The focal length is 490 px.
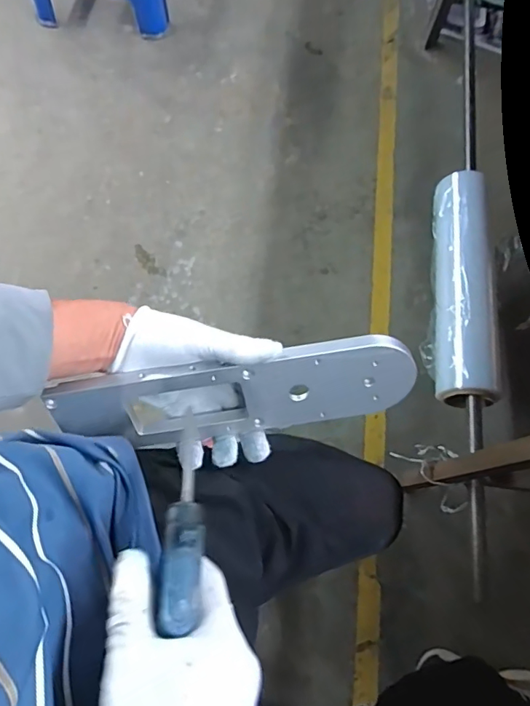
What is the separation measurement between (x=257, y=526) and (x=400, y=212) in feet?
2.89

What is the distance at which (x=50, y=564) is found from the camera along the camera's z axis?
32.2 cm

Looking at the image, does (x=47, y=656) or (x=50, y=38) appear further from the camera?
(x=50, y=38)

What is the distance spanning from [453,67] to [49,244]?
40.16 inches

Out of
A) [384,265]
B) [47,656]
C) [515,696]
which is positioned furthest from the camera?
[384,265]

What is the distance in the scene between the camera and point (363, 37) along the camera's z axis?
3.920 ft

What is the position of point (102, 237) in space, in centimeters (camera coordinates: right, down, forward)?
(-35.6, -25.3, 106.7)

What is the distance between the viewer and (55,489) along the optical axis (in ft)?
1.18

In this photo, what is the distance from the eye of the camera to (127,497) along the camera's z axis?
0.36m

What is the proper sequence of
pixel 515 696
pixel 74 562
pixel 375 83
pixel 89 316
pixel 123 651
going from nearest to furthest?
pixel 123 651 < pixel 74 562 < pixel 89 316 < pixel 515 696 < pixel 375 83

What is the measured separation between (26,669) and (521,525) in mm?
889

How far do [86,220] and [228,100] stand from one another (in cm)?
45.3

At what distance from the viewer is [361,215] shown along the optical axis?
109.4cm

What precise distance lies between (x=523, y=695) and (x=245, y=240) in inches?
36.56

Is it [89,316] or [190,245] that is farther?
[190,245]

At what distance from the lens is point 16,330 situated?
339 millimetres

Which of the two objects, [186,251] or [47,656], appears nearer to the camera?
[47,656]

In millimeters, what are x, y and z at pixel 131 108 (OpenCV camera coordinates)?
(-321, -587, 1171)

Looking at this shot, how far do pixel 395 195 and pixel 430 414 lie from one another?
0.51 meters

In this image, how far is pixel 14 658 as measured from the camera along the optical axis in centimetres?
24.4

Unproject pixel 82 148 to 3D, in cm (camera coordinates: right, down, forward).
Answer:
(-42.3, -47.6, 113.1)

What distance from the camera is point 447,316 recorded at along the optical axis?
82.1 centimetres

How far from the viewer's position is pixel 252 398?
421 mm
